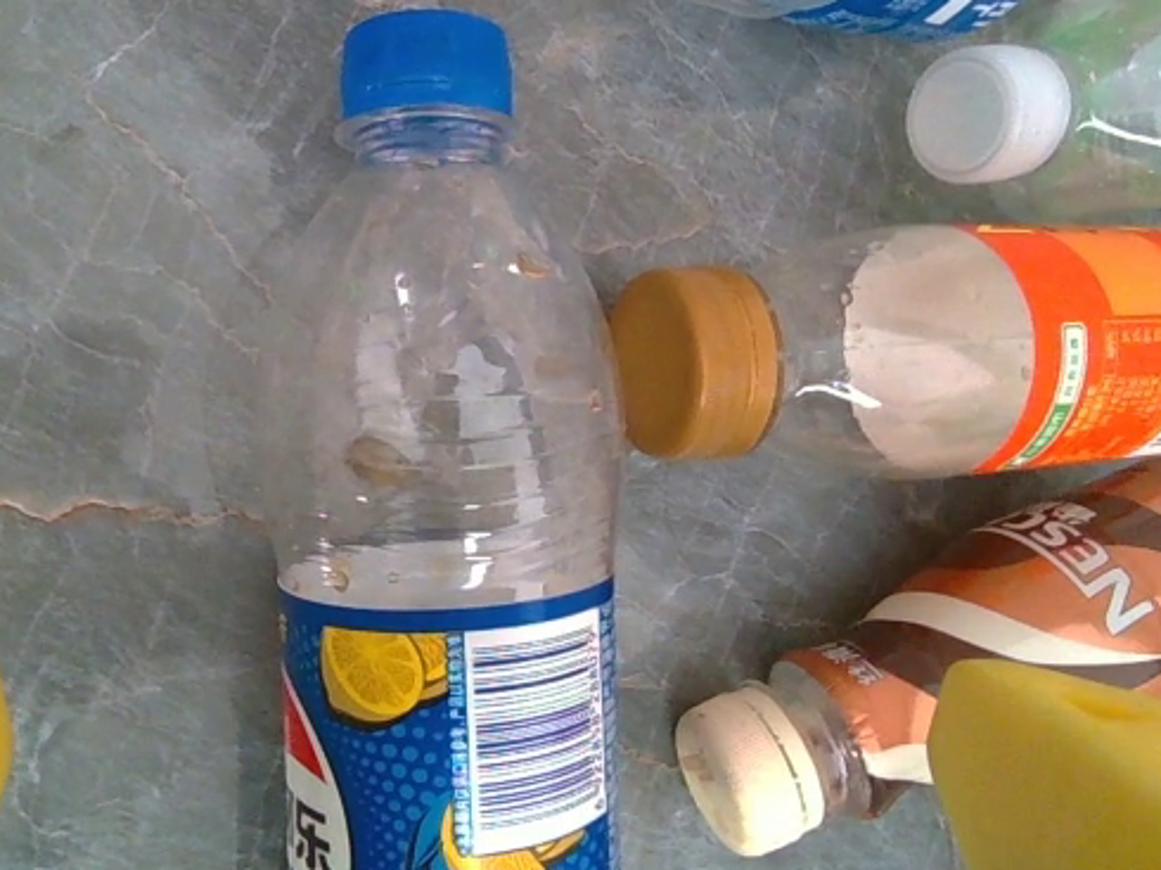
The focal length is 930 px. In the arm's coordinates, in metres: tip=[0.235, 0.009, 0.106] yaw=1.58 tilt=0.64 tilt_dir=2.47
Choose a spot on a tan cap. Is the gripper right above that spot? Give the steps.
Tan cap: pixel (697, 363)
Where the gripper would land: (319, 596)
Gap right in the image ≈ 0.073 m
Gap up in the image ≈ 0.035 m
Image right, in the arm's axes = (cos(yaw), sin(yaw)) = (cos(1.58), sin(1.58)) = (-0.009, 1.000)
Image up, in the arm's axes = (-sin(yaw), cos(yaw)) = (-1.000, -0.009)
Move = gap right · image right + gap up · image up = 0.073 · (-0.009, 1.000) + 0.035 · (-1.000, -0.009) = (-0.036, 0.073) m
New position = tip + move = (0.235, 0.009) + (-0.036, 0.073) = (0.199, 0.082) m
Length of the move = √((-0.036)² + 0.073²) = 0.081 m
Lined up (within 0.02 m)? 0.081 ≥ 0.02, so no
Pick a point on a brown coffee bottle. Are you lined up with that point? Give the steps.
Brown coffee bottle: pixel (991, 617)
Where the gripper would land: (319, 596)
Gap right in the image ≈ 0.153 m
Gap up in the image ≈ -0.021 m
Image right, in the arm's axes = (cos(yaw), sin(yaw)) = (cos(1.58), sin(1.58)) = (-0.009, 1.000)
Image up, in the arm's axes = (-sin(yaw), cos(yaw)) = (-1.000, -0.009)
Move = gap right · image right + gap up · image up = 0.153 · (-0.009, 1.000) + (-0.021) · (-1.000, -0.009) = (0.020, 0.153) m
New position = tip + move = (0.235, 0.009) + (0.020, 0.153) = (0.255, 0.162) m
Length of the move = √(0.020² + 0.153²) = 0.154 m
Lined up (within 0.02 m)? 0.154 ≥ 0.02, so no
